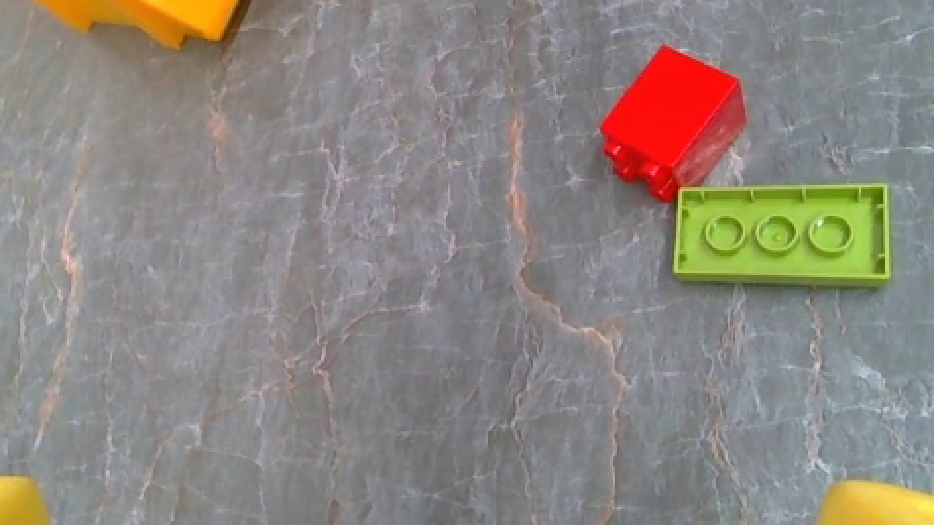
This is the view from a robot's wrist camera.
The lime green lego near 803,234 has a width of 3.3 cm.
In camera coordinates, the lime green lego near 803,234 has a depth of 25.3 cm.
